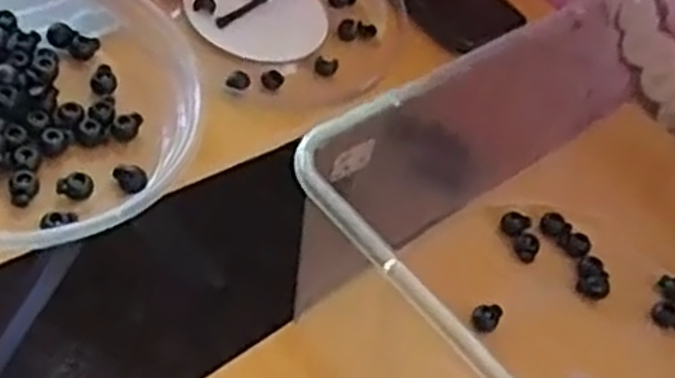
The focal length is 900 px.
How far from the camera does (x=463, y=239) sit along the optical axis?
23.52 inches

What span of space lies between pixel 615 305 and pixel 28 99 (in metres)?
0.385

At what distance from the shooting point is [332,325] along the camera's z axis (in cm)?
50.7

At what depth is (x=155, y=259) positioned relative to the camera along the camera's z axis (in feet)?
3.275

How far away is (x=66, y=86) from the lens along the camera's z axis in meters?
0.531

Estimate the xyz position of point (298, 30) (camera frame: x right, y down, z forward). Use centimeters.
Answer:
(-2.7, -11.0, 62.4)

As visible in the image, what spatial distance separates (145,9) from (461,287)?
0.265 m

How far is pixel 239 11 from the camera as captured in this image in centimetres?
61.8

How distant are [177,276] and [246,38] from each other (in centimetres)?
46.7

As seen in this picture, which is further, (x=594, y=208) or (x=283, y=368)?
(x=594, y=208)

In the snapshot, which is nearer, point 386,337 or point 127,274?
point 386,337

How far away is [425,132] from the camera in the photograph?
0.624 m

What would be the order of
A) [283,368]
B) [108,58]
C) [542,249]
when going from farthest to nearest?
[542,249] → [108,58] → [283,368]

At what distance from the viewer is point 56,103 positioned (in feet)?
1.671

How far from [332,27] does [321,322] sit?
23.4 cm

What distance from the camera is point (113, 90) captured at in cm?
53.2

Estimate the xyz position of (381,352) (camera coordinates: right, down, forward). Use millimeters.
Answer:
(24, 89, 501)

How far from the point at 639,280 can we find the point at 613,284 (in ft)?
0.060

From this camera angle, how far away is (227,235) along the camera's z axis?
1015 mm

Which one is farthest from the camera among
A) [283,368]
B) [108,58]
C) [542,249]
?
[542,249]

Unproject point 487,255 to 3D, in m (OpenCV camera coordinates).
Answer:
(0.096, 0.043, 0.597)

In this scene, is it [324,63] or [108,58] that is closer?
[108,58]

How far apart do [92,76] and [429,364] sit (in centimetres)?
26.2
